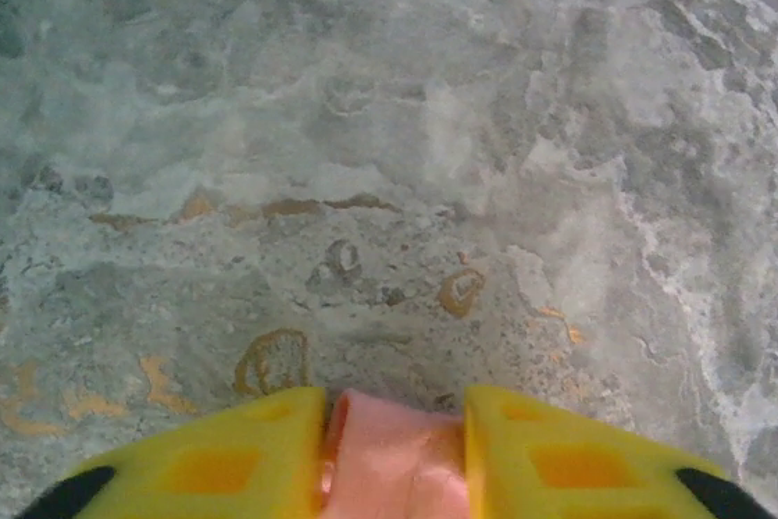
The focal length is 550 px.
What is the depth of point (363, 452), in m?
0.084
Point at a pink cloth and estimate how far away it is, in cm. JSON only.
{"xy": [395, 486], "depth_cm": 8.4}
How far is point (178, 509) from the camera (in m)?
0.058
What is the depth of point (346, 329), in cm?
9.2
